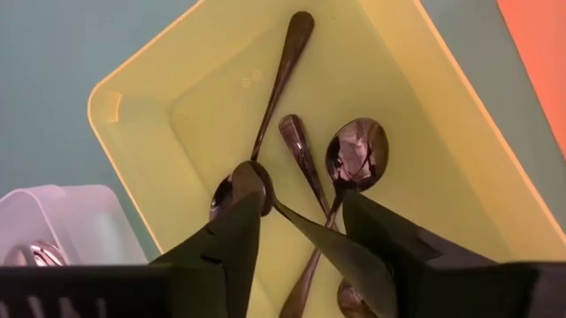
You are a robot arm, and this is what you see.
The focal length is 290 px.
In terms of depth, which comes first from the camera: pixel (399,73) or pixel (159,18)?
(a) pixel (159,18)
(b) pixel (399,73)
b
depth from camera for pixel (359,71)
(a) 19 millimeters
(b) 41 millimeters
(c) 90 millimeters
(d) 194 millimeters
d
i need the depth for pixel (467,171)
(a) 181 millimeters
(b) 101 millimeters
a
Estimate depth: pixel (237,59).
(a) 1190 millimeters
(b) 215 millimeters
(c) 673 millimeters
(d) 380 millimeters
b
